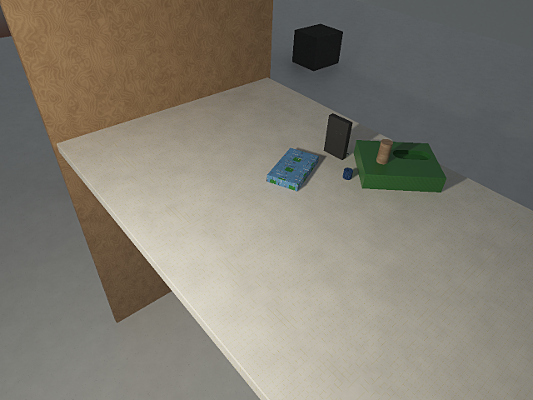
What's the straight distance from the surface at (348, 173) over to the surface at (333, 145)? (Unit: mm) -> 116
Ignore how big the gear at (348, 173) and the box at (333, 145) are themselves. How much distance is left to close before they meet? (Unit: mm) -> 66
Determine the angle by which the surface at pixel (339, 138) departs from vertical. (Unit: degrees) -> 0
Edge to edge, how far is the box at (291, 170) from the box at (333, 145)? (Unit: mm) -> 57
